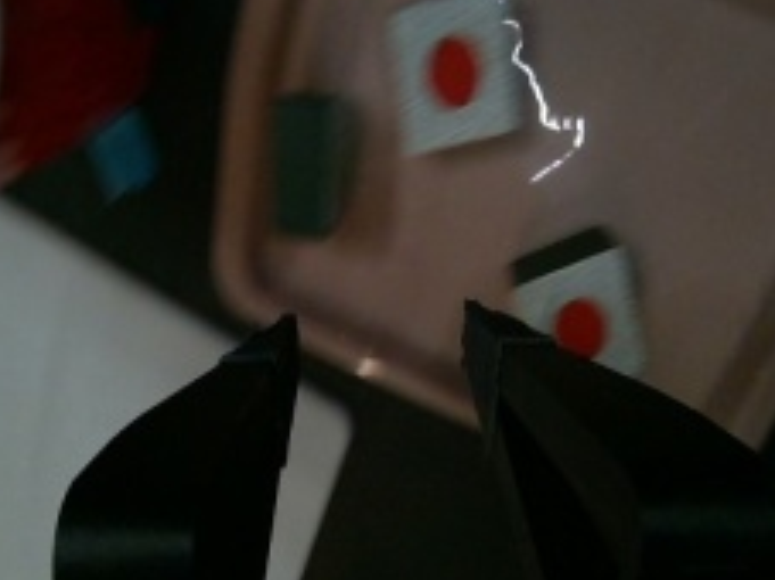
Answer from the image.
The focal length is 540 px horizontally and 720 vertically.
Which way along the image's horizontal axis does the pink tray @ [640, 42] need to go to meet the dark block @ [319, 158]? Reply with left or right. left
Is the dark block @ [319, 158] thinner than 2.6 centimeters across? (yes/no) No
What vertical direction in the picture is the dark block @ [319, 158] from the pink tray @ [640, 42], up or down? down
